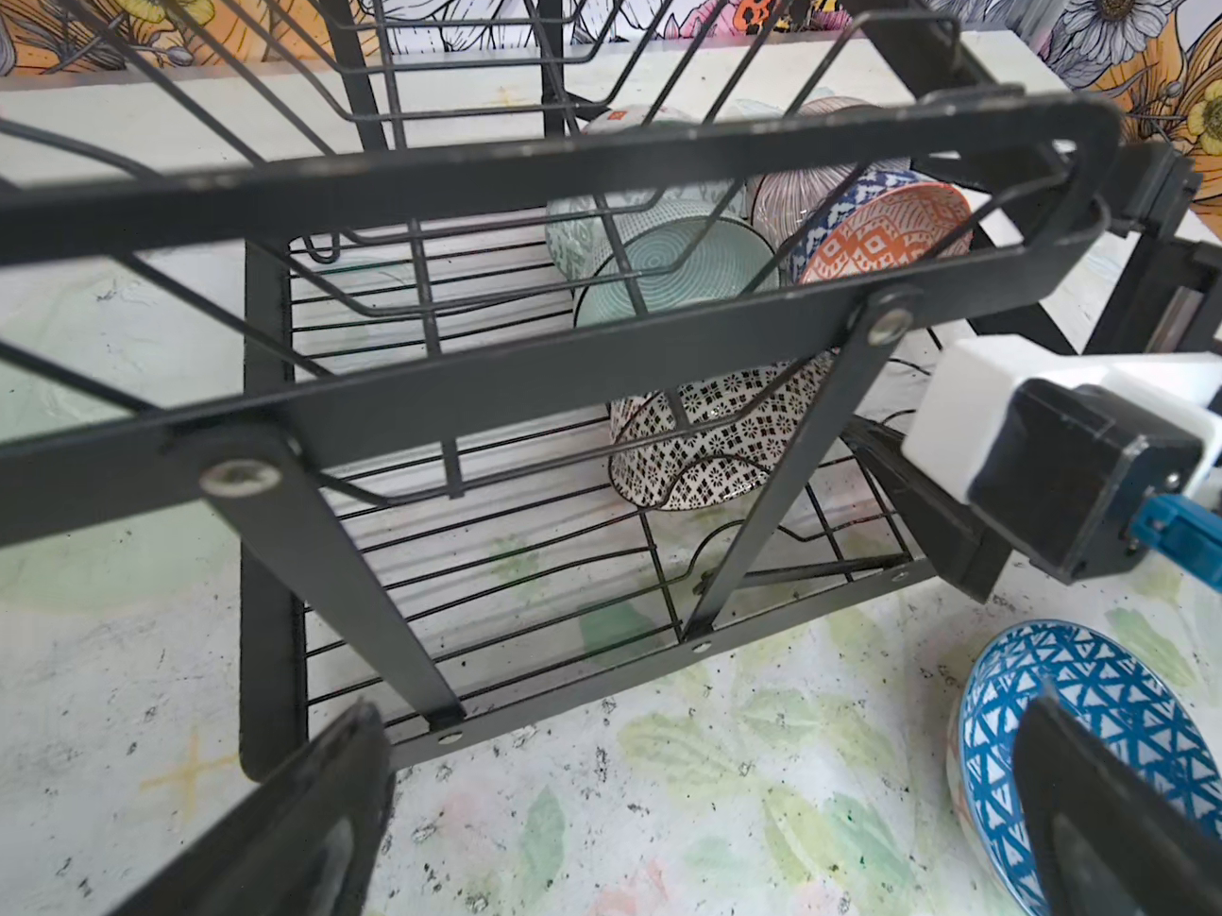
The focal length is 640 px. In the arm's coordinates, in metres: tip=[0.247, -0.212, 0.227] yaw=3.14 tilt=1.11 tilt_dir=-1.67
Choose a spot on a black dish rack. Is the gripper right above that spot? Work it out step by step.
Black dish rack: pixel (409, 436)
Going straight down, the gripper lands at: (605, 833)
Offset right in the picture ~ -0.045 m
Offset up in the picture ~ 0.033 m
Picture right, in the arm's axes = (cos(yaw), sin(yaw)) = (cos(3.14), sin(3.14)) = (-1.000, 0.002)
Picture up, in the arm's axes = (-sin(yaw), cos(yaw)) = (-0.002, -1.000)
Move = offset right * picture right + offset up * picture up = -0.045 * (-1.000, 0.002) + 0.033 * (-0.002, -1.000) = (0.045, -0.033) m
Goal = tip + move = (0.247, -0.212) + (0.045, -0.033) = (0.292, -0.245) m
Length of the move = sqrt(0.045**2 + (-0.033)**2) = 0.056 m
Lined up (within 0.02 m)? 0.056 >= 0.02, so no
